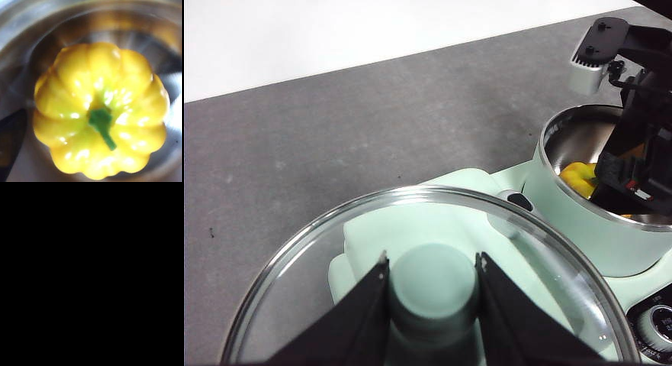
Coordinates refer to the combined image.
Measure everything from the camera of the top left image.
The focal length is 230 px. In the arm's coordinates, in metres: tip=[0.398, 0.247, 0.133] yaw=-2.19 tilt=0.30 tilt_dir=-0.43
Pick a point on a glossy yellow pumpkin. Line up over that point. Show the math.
Glossy yellow pumpkin: pixel (100, 136)
Where the gripper would land: (107, 115)
Gap right in the picture ≈ -0.003 m
Gap up in the picture ≈ -0.008 m
Picture right, in the arm's axes = (cos(yaw), sin(yaw)) = (cos(-2.19), sin(-2.19)) = (-0.580, -0.814)
Picture up, in the arm's axes = (-sin(yaw), cos(yaw)) = (0.814, -0.580)
Move = gap right · picture right + gap up · picture up = -0.003 · (-0.580, -0.814) + (-0.008) · (0.814, -0.580) = (-0.005, 0.007) m
New position = tip + move = (0.398, 0.247) + (-0.005, 0.007) = (0.393, 0.254) m
Distance to move = √((-0.005)² + 0.007²) = 0.009 m
Lined up before moving (within 0.02 m)? 0.009 < 0.02, so yes
